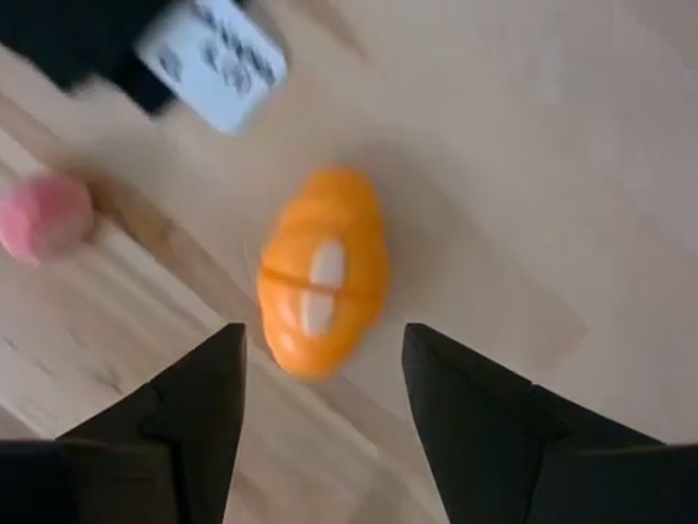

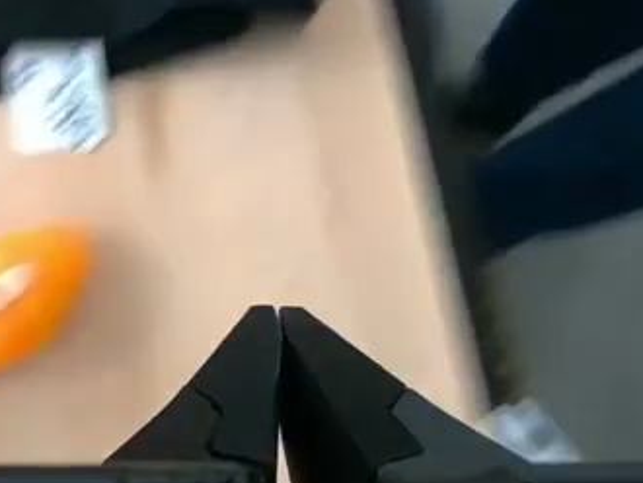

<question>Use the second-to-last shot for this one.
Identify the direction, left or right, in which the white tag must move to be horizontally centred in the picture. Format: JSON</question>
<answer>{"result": "right"}</answer>
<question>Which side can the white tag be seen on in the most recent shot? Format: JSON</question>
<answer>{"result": "left"}</answer>
